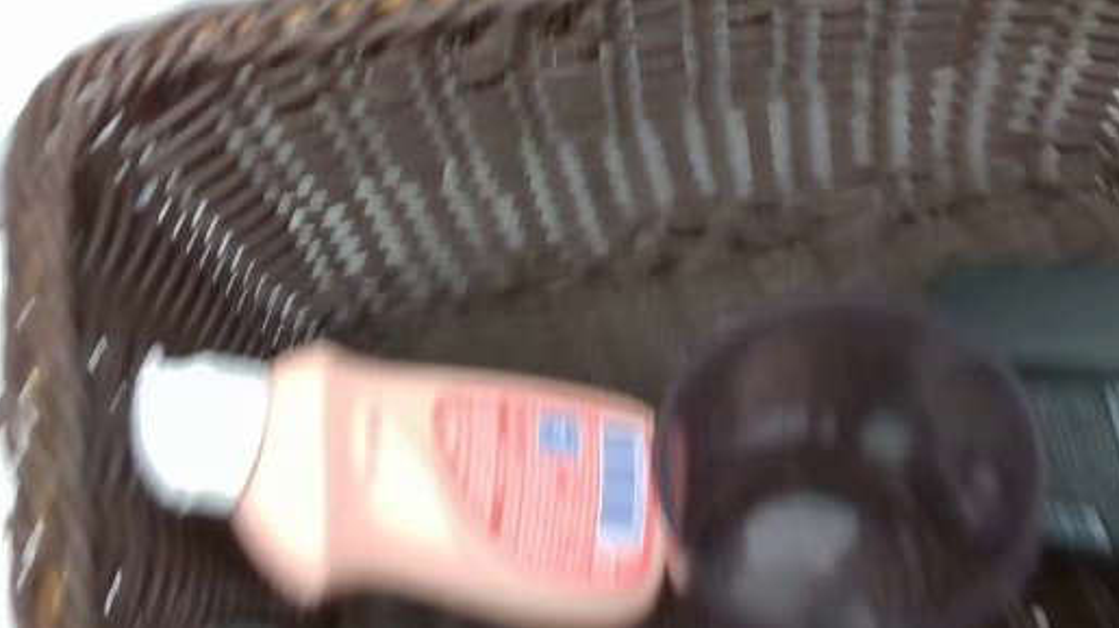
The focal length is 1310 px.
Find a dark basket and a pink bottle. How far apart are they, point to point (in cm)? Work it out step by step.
Dark basket: pixel (555, 159), depth ≈ 32.5 cm
Pink bottle: pixel (487, 496), depth ≈ 27.6 cm
Gap across the image ≈ 7.8 cm
Depth gap = 32.5 - 27.6 = 4.9 cm
Straight-line distance = √(gap across the image² + depth gap²) = √(7.8² + 4.9²) = 9.2 cm
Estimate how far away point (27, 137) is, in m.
0.27
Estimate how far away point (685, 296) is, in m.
0.36
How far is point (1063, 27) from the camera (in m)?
0.32
